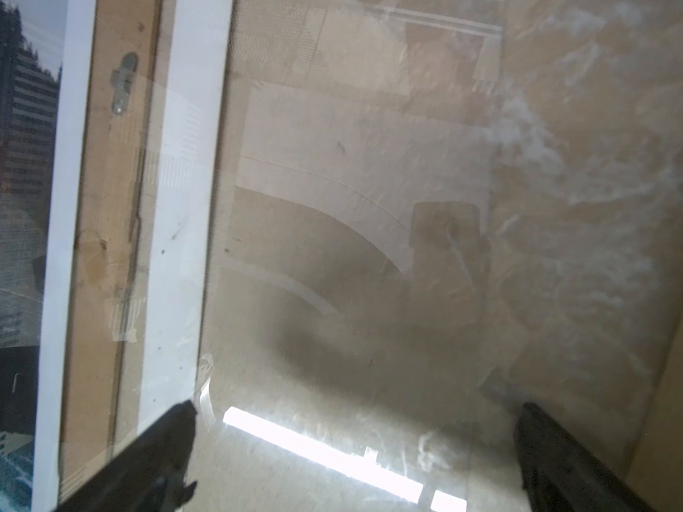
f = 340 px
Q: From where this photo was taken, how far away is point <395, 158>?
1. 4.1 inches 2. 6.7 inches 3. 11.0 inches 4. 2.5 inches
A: 1
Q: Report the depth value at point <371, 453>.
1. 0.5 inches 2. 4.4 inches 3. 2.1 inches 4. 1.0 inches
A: 2
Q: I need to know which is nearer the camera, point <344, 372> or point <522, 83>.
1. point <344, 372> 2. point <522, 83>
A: 2
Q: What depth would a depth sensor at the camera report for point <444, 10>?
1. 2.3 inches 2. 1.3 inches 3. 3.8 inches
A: 3
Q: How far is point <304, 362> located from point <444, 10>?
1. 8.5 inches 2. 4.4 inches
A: 2
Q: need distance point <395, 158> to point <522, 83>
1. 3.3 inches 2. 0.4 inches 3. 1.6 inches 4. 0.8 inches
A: 3
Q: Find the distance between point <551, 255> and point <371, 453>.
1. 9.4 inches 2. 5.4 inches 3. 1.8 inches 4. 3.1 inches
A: 4
